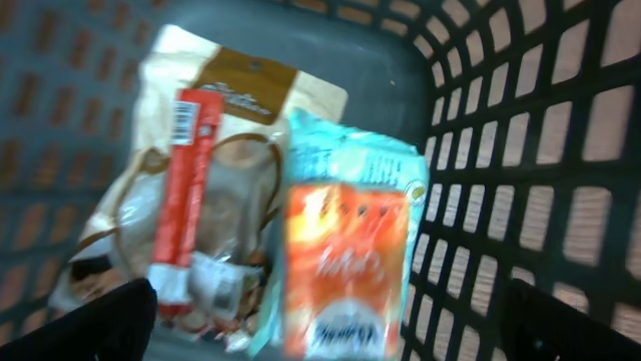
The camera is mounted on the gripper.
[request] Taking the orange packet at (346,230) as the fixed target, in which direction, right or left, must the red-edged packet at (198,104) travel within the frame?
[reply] right
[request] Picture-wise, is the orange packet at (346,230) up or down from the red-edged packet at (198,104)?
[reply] down
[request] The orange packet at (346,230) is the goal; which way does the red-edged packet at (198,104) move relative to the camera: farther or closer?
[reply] closer
